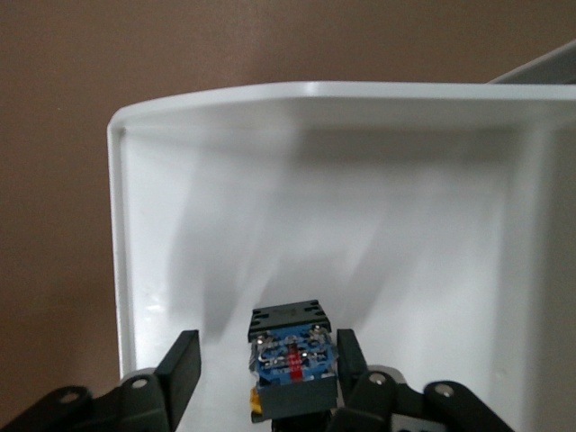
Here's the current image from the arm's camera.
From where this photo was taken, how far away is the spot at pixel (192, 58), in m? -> Approximately 0.291 m
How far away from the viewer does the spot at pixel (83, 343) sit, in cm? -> Approximately 30.6 cm
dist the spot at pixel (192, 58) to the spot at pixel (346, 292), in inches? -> Approximately 9.2 in
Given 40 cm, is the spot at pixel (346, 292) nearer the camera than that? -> Yes
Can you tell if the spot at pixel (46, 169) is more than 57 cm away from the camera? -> No
